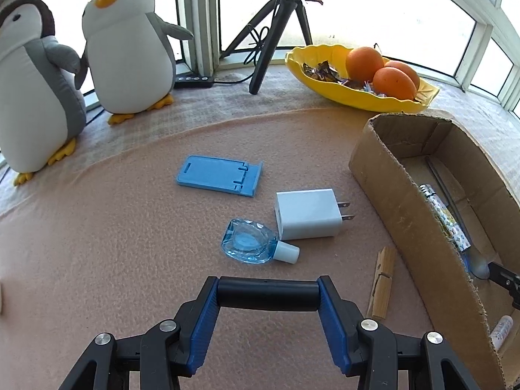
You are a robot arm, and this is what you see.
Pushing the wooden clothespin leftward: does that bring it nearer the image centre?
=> yes
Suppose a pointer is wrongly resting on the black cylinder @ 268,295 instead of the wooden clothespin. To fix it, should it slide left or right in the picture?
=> right
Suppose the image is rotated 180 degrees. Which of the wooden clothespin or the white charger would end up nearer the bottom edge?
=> the white charger
